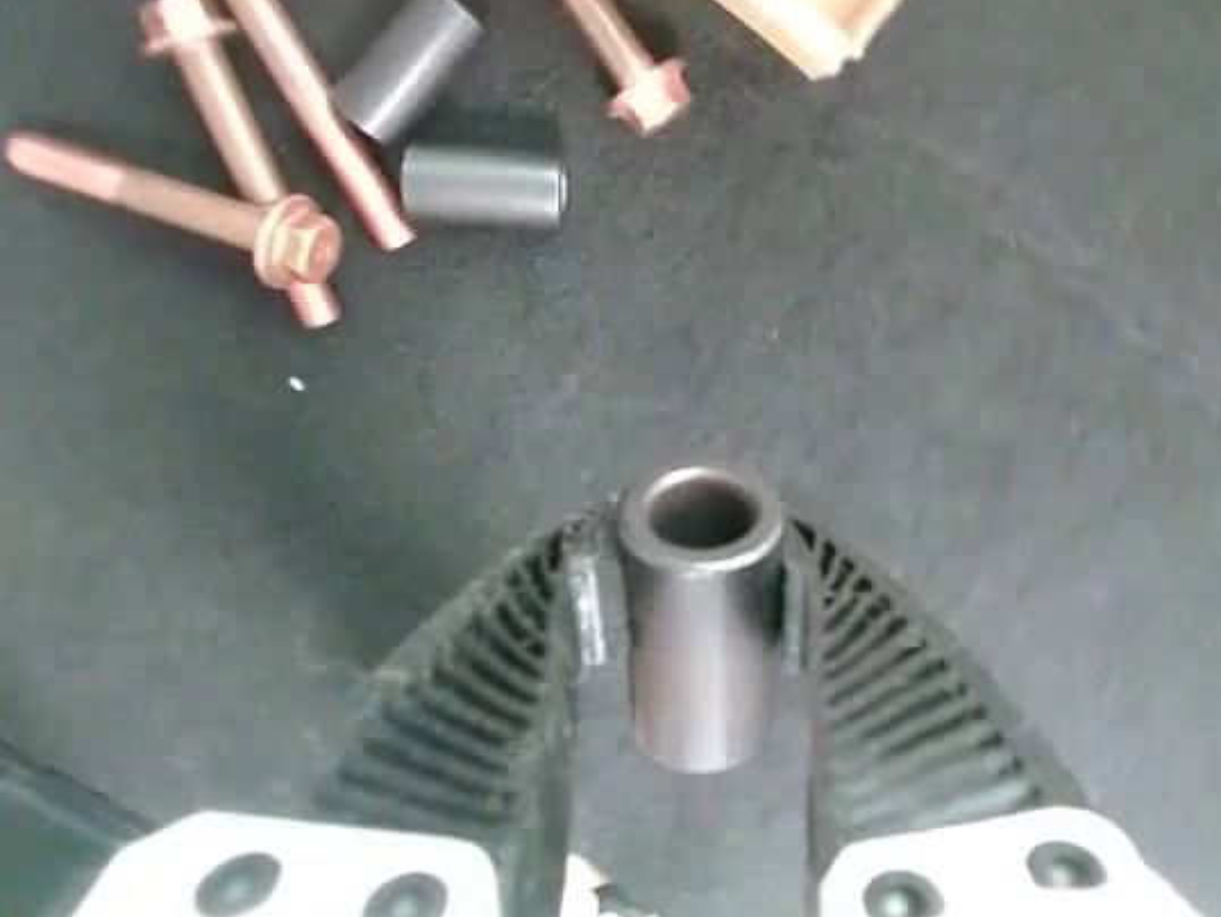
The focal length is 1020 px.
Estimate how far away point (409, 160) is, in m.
0.222
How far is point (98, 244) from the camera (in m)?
0.238
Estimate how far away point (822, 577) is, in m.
0.120
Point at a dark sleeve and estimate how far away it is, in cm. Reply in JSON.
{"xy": [700, 641], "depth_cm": 12.1}
